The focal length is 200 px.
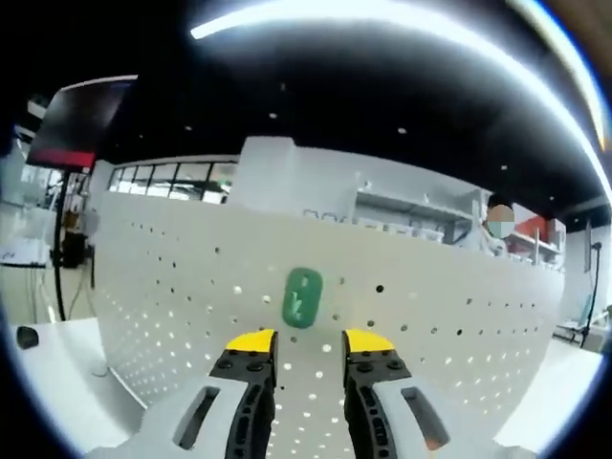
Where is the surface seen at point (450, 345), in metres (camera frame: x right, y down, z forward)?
(0.111, 0.085, 0.114)

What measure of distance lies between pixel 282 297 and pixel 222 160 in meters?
3.939

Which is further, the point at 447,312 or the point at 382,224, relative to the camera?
the point at 382,224

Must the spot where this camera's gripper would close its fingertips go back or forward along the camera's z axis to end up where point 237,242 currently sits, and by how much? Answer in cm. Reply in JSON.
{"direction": "forward", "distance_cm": 2.3}

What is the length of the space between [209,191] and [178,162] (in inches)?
52.65

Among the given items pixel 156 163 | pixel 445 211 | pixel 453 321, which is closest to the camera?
pixel 453 321

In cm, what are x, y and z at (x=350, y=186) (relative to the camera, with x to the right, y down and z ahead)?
(54.7, -67.4, 262.0)

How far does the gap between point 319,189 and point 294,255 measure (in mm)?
2600

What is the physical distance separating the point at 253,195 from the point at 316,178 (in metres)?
0.877

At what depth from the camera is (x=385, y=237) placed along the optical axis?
0.432 ft

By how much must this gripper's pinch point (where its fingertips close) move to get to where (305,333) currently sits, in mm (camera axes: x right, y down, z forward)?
(-14, 14, 8)

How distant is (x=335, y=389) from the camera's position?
127mm

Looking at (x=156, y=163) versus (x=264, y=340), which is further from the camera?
(x=156, y=163)

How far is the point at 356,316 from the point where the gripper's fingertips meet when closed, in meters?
0.021

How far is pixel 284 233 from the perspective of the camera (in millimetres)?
144

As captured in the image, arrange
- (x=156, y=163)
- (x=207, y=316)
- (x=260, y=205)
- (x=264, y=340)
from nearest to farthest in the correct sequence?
(x=264, y=340)
(x=207, y=316)
(x=260, y=205)
(x=156, y=163)

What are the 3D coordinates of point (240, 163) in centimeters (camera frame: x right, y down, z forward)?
(-100.8, -107.1, 270.5)

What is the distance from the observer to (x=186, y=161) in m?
3.597

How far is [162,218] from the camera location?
0.562 feet

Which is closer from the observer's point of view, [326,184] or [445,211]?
[445,211]

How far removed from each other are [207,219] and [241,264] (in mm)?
51

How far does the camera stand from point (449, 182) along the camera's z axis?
2.446 meters

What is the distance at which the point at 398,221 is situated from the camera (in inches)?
96.24

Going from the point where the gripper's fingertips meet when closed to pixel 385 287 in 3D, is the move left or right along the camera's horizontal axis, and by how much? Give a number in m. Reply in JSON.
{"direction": "right", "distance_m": 0.041}

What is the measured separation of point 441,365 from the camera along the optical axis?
0.113 m

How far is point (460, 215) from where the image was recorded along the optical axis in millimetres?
1908

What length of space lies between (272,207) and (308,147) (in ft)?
3.415
